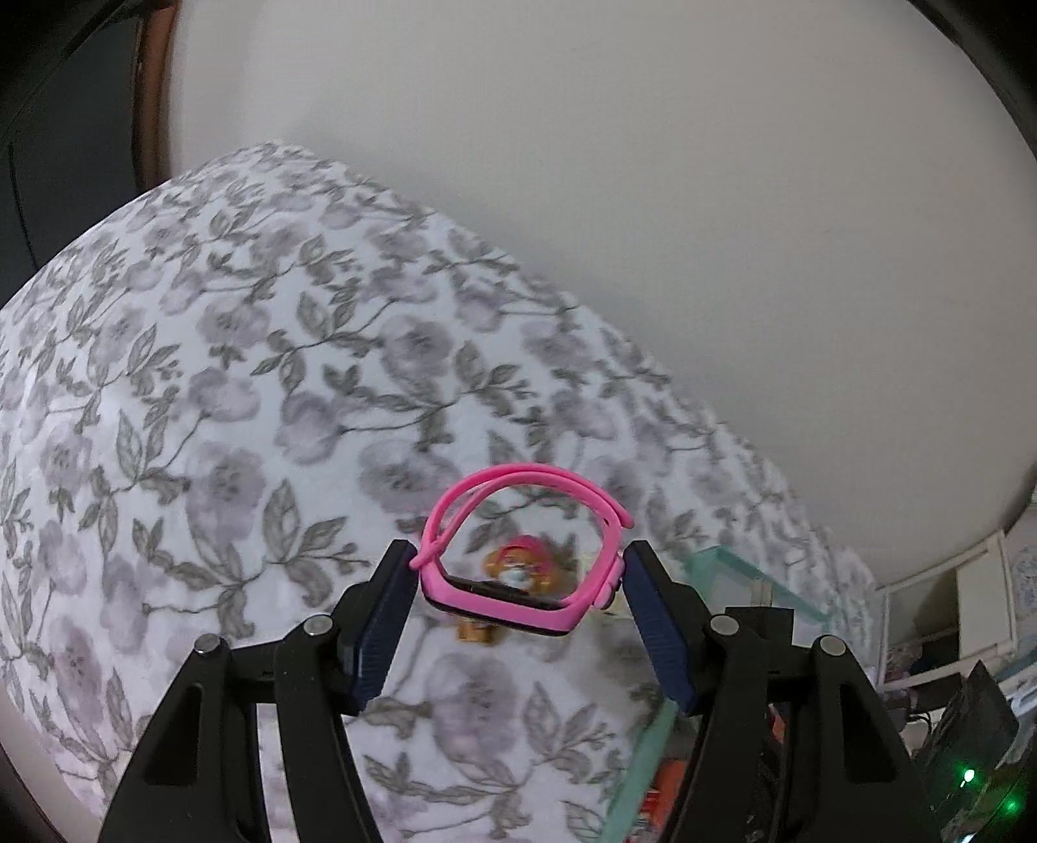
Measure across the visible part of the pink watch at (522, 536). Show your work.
Physical size ≈ 4.9 cm
Opposite edges: (502, 624), (540, 464)
Size in the image = sqrt((540 - 502)^2 + (624 - 464)^2) = 164 px
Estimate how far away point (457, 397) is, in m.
0.316
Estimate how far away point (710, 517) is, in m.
0.357
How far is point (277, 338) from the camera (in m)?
0.277
